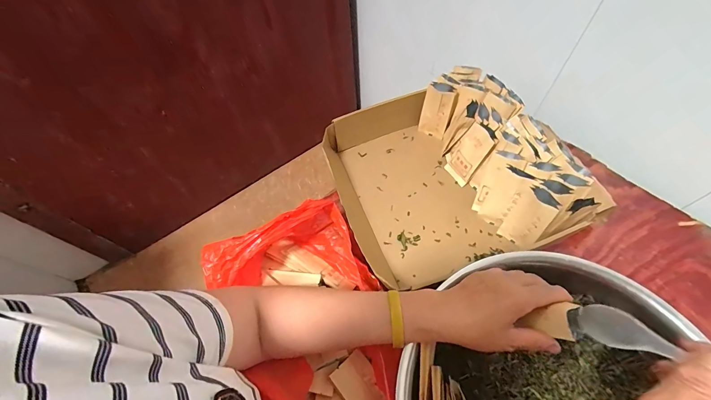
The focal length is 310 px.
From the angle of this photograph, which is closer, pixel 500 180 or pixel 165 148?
pixel 500 180

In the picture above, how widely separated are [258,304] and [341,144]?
0.339 metres

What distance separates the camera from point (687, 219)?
0.488m

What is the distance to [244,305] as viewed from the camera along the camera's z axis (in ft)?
1.130

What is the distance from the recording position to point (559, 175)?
430 mm

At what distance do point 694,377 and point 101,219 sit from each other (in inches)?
52.44

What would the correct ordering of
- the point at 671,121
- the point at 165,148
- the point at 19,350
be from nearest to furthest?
the point at 19,350, the point at 671,121, the point at 165,148

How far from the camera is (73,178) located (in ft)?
2.955

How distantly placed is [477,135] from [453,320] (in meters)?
0.304

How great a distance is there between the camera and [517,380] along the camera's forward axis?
0.354 metres

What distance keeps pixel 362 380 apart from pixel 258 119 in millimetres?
916

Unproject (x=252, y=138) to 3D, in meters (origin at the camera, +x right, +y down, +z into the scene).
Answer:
(-0.367, -0.220, 1.117)

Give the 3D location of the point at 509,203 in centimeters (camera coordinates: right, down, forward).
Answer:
(22.9, 0.5, 46.3)

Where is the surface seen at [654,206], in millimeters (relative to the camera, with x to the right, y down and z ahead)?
(484, 10, 506)

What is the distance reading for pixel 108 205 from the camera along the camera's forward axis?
100.6 centimetres

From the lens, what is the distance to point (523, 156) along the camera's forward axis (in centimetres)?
46.5

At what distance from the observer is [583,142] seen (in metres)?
0.650

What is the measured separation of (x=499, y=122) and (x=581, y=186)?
0.151m

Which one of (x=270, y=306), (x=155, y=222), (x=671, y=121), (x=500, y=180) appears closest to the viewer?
(x=270, y=306)

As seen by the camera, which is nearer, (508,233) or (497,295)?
(497,295)

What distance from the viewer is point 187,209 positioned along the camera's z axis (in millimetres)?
1141

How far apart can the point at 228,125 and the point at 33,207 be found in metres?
0.528

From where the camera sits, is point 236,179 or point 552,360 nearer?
point 552,360
